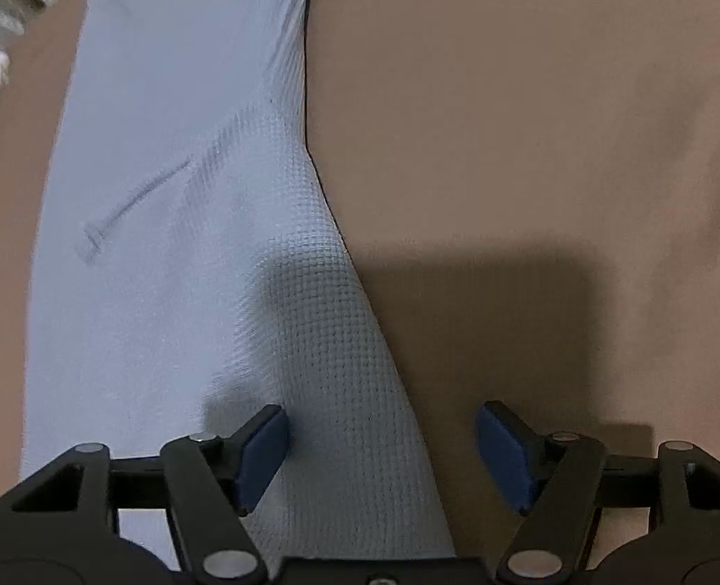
Depth estimate for pixel x=508, y=163, please. Answer in a sentence. The estimated depth of pixel x=508, y=163 from the camera is 17.4 centimeters.
Depth estimate for pixel x=72, y=395, please. Answer in a sentence. The estimated depth of pixel x=72, y=395 from the camera is 24.9 centimeters.
Depth estimate for pixel x=630, y=280, please. Answer in a sentence. The estimated depth of pixel x=630, y=280 from the camera is 14.2 centimeters.
Depth estimate for pixel x=578, y=189, please. Answer in a sentence. The estimated depth of pixel x=578, y=189 from the camera is 15.8 centimeters.
Depth estimate for pixel x=617, y=525, please. Answer in a sentence. The estimated depth of pixel x=617, y=525 from the camera is 11.8 centimeters.
